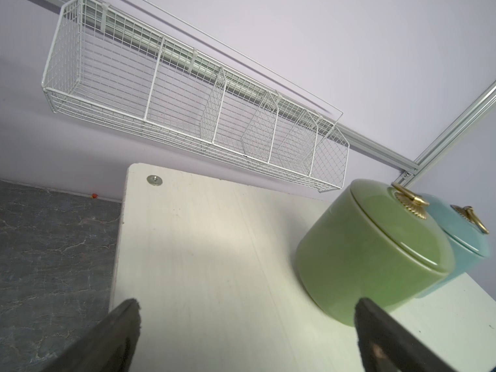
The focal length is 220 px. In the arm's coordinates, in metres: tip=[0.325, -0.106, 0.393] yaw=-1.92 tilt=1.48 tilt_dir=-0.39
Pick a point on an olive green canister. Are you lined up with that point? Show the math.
Olive green canister: pixel (374, 248)
Spot straight below the gripper: (211, 348)
Offset right in the picture ≈ 0.074 m
Offset up in the picture ≈ 0.040 m
Picture right, in the arm's axes = (cos(yaw), sin(yaw)) = (cos(-1.92), sin(-1.92)) = (-0.342, -0.940)
Picture up, in the arm's axes = (-sin(yaw), cos(yaw)) = (0.940, -0.342)
Move = offset right · picture right + offset up · picture up = 0.074 · (-0.342, -0.940) + 0.040 · (0.940, -0.342) = (0.012, -0.083) m
Goal = tip + move = (0.325, -0.106) + (0.012, -0.083) = (0.337, -0.189) m
Length of the move = √(0.012² + (-0.083)²) = 0.084 m
Lined up (within 0.02 m)? 0.084 ≥ 0.02, so no
